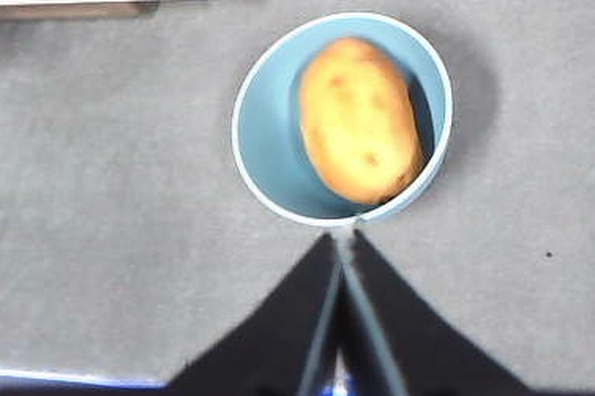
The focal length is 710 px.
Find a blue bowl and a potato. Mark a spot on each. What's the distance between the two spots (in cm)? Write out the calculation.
Blue bowl: at (269, 152), depth: about 40.0 cm
Potato: at (357, 120), depth: about 36.4 cm
Difference across the image: about 5.3 cm
Depth difference = 40.0 - 36.4 = 3.6 cm
Straight-line distance = sqrt(difference across the image^2 + depth difference^2) = sqrt(5.3^2 + 3.6^2) = 6.4 cm
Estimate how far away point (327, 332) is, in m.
0.10
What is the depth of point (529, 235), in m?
0.38
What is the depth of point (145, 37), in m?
0.50
